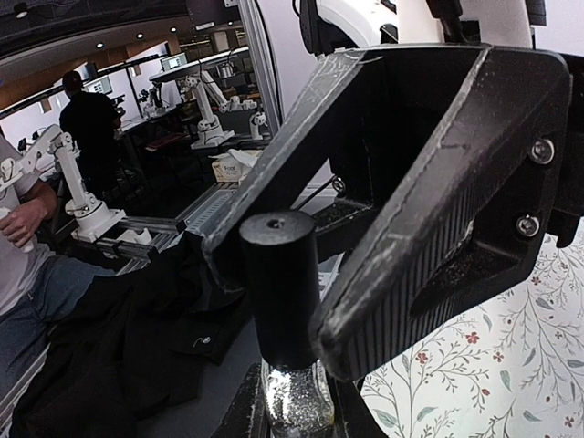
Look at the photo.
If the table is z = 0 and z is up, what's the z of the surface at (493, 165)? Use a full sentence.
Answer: The surface at (493, 165) is 33.8 cm above the table.
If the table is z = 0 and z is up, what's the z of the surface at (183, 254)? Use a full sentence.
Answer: The surface at (183, 254) is 2.4 cm above the table.
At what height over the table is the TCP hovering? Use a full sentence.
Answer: The tool tip's height over the table is 26.8 cm.
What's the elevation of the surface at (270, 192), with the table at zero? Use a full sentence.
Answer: Measured up from the table, the surface at (270, 192) is at 33.0 cm.
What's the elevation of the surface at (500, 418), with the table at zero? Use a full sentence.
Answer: Measured up from the table, the surface at (500, 418) is at 0.0 cm.
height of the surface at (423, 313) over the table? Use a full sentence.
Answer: The surface at (423, 313) is 31.6 cm above the table.
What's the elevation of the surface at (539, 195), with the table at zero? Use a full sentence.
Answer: The surface at (539, 195) is 32.1 cm above the table.
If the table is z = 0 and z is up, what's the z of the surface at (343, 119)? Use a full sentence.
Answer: Measured up from the table, the surface at (343, 119) is at 33.7 cm.
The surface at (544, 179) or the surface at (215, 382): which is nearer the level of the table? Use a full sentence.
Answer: Of the surface at (544, 179) and the surface at (215, 382), the surface at (215, 382) is lower.
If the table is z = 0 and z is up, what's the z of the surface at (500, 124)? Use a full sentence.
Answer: Relative to the table, the height of the surface at (500, 124) is 34.3 cm.
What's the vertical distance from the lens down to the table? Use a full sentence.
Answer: The lens's height over the table is 36.1 cm.
